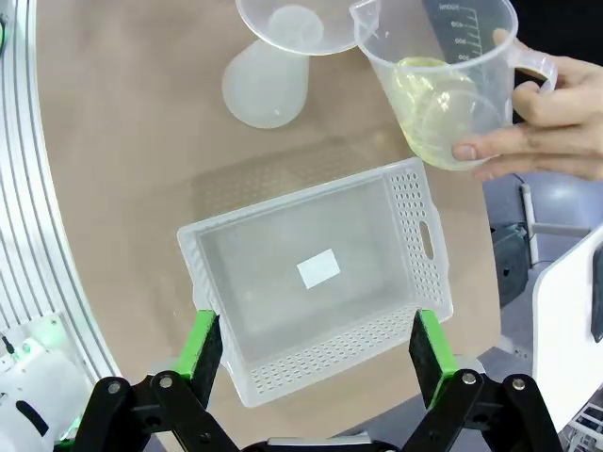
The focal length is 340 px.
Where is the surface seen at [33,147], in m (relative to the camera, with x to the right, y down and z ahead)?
(-0.453, -0.142, 0.435)

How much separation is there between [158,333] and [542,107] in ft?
1.434

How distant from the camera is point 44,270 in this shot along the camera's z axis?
0.453 meters

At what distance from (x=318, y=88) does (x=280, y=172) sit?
12.6cm

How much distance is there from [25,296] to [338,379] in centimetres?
53.6

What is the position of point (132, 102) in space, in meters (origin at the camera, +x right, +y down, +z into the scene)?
(-0.209, -0.158, 0.362)

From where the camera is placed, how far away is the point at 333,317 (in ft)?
1.468

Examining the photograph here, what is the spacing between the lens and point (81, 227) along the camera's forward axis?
0.355 meters

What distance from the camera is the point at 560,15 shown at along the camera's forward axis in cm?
29.5

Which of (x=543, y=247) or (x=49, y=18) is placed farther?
(x=543, y=247)

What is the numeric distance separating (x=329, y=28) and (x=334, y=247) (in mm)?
270

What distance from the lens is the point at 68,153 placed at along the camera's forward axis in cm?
34.4

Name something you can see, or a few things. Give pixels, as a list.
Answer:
- tilted clear beaker [462,45]

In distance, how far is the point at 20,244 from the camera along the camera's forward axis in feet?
1.436

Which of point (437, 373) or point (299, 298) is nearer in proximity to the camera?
point (437, 373)

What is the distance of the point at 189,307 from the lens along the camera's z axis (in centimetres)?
39.6

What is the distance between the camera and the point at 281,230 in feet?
1.384

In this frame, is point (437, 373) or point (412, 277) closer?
point (437, 373)
